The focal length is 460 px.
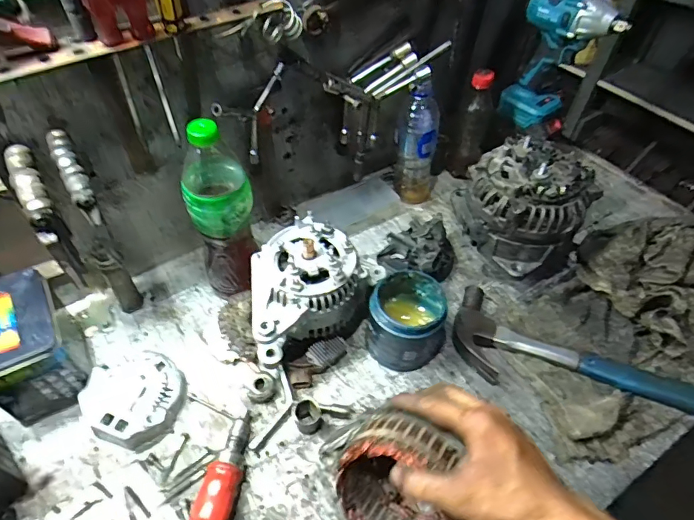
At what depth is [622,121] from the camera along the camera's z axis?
171.0 centimetres

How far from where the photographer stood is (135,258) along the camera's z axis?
0.665 metres

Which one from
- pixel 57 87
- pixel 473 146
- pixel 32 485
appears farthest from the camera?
pixel 473 146

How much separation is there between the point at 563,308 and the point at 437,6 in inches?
17.79

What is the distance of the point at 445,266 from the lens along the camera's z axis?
0.703 metres

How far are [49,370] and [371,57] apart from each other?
56.9cm

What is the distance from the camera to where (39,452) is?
0.514m

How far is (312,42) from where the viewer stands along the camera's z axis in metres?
0.610

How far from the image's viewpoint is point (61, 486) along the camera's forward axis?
49.0 centimetres

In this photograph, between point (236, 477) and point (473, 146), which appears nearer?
point (236, 477)

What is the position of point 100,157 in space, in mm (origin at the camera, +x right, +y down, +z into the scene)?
(-290, -121, 522)

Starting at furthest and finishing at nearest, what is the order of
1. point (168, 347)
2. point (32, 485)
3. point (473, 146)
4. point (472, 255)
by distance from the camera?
point (473, 146), point (472, 255), point (168, 347), point (32, 485)

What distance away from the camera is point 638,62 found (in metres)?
1.683

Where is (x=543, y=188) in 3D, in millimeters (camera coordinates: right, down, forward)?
(241, -88, 581)

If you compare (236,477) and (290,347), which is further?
(290,347)

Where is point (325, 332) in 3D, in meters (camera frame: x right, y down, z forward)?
(-0.027, 0.090, 0.570)

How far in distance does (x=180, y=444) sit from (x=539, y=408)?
0.434 metres

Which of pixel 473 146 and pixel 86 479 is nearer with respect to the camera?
pixel 86 479

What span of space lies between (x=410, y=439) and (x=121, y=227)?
18.42 inches

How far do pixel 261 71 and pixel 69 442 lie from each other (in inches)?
19.95

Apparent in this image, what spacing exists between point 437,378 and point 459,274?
182 mm

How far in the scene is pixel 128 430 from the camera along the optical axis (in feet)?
1.635

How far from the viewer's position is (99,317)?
632 mm
